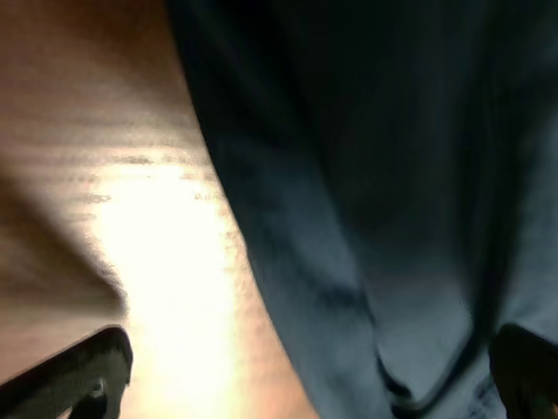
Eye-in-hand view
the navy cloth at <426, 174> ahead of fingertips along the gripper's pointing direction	4 cm
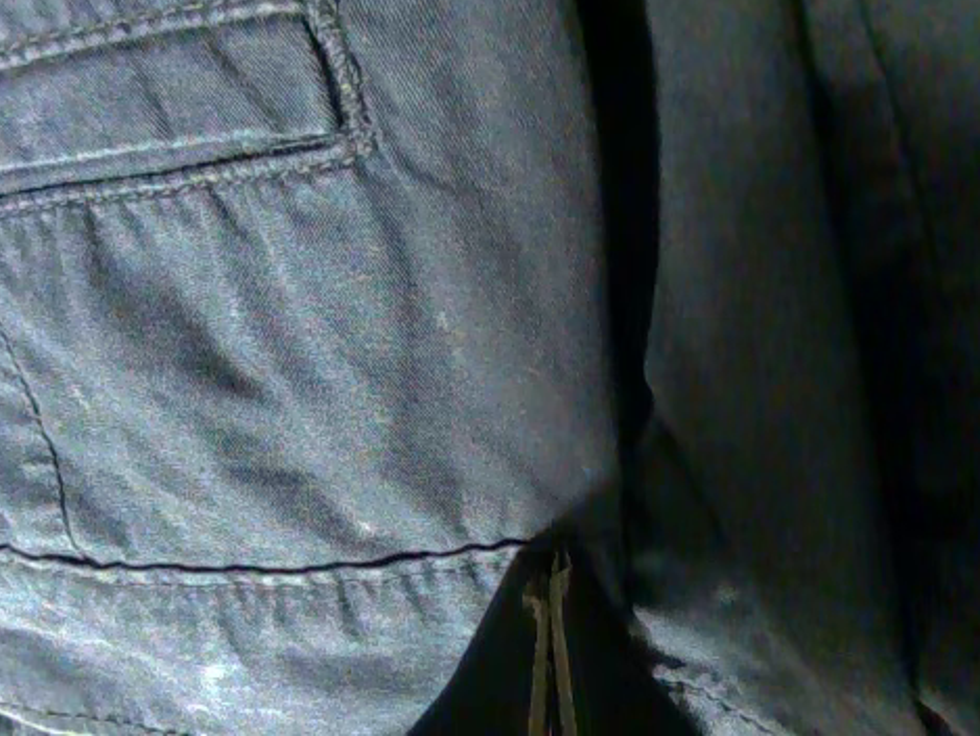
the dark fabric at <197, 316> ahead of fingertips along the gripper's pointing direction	3 cm
